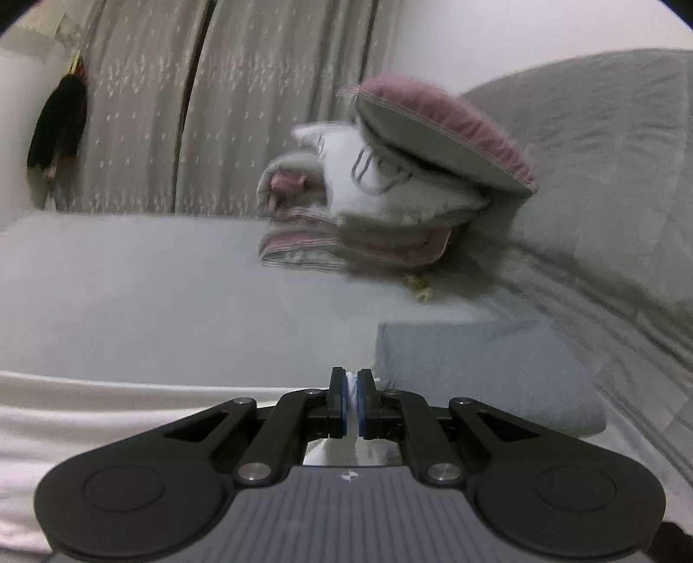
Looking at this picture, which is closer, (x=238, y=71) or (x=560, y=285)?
(x=560, y=285)

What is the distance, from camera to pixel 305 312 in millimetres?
521

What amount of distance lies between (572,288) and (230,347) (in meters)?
0.537

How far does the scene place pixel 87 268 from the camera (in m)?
0.541

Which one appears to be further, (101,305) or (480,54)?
(480,54)

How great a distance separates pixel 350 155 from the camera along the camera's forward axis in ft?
2.273

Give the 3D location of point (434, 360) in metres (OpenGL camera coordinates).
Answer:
(0.069, -0.047, -0.249)

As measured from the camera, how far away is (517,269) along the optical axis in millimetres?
586

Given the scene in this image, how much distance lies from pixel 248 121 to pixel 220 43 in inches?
27.45

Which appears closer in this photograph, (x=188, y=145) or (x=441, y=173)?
(x=441, y=173)

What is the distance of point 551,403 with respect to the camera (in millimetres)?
202

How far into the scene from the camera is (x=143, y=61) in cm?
151.5

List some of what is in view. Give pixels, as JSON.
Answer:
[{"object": "white garment", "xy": [108, 403]}]

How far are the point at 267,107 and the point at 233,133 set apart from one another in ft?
0.974

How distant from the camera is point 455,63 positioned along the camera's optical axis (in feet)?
3.577

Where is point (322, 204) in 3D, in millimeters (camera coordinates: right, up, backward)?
(-65, 235, -764)

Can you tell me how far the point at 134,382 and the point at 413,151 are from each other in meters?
0.619

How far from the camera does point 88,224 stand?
0.913 metres
